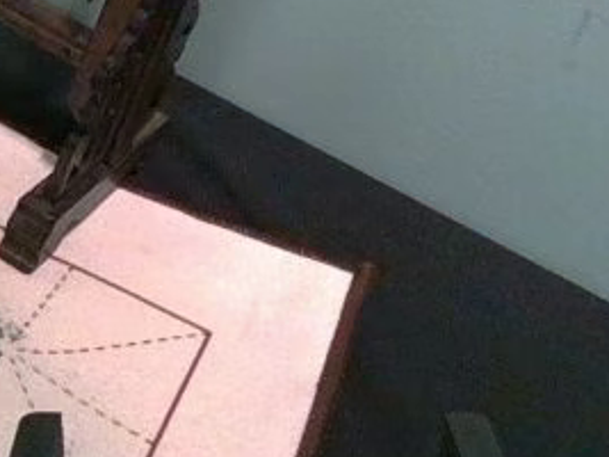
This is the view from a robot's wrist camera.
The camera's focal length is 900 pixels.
- does the spot at (315,14) sit further than 300 mm away from the lens
Reply YES or NO.
= YES
- Which one is more distant from the lens: the spot at (359,401) or the spot at (546,37)?
= spot at (546,37)
- Which is the closer of the two, the spot at (411,378) or the spot at (398,231)?
= spot at (411,378)
- What is the true 3D distance from the spot at (546,37) to the spot at (359,401)? [millimetres] Digits only.
= 183
- How far back from the lens is the spot at (106,286)? [millimetres] Digits only.
= 291
